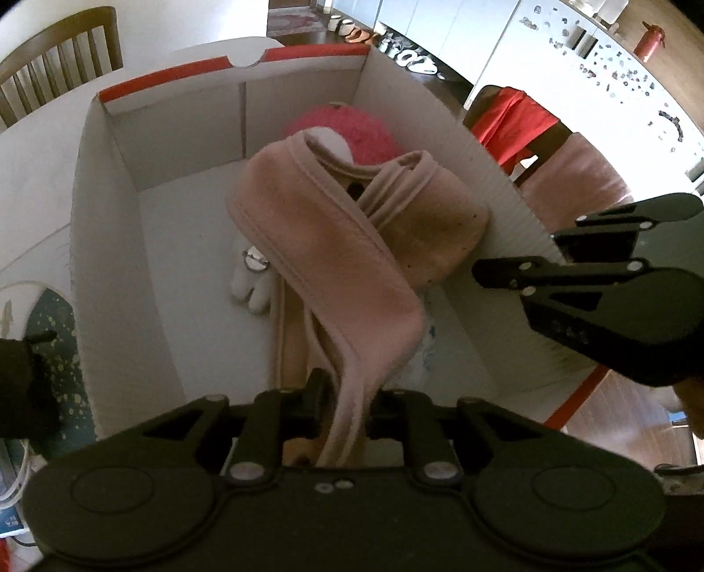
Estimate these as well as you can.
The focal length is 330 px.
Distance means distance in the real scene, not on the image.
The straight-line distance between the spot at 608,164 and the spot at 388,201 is 42 centimetres.
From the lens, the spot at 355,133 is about 17 centimetres away.
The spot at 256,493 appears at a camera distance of 5 centimetres.
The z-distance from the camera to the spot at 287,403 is 10 centimetres.
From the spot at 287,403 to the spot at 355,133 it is 15 centimetres.
